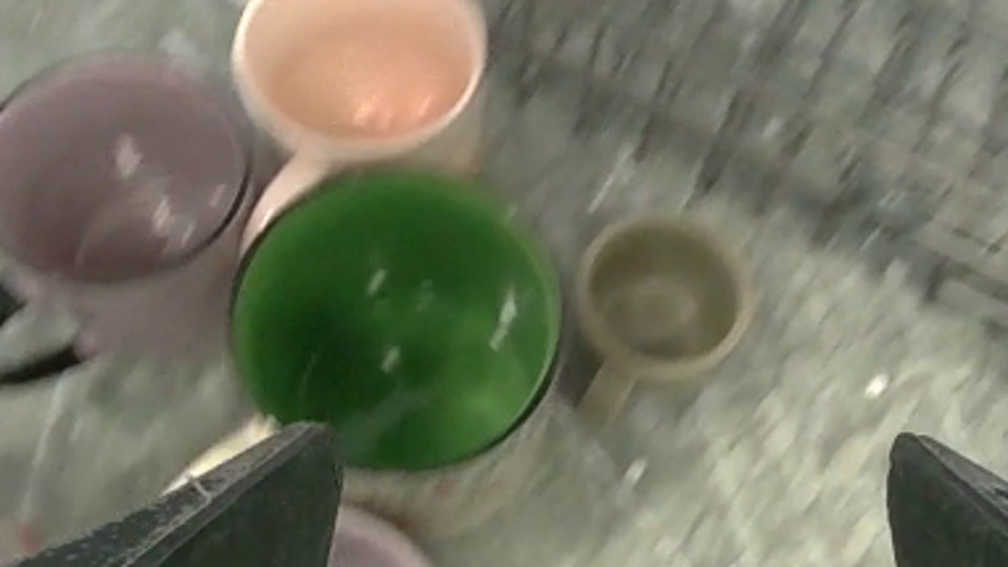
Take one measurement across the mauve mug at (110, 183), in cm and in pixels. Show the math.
Actual span ≈ 11.0 cm
Edges: (86, 356), (128, 58)
Span in the image = √((128 - 86)² + (356 - 58)²) = 301 px
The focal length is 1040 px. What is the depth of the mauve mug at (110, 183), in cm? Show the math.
Depth = focal length × actual span / span in the image = 1040 × 11.0 / 301 = 38.0 cm
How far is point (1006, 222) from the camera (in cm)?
48.3
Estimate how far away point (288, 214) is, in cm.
31.5
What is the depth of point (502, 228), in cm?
33.4
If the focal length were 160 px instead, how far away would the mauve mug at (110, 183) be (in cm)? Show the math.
Depth = focal length × actual span / span in the image = 160 × 11.0 / 301 = 5.8 cm
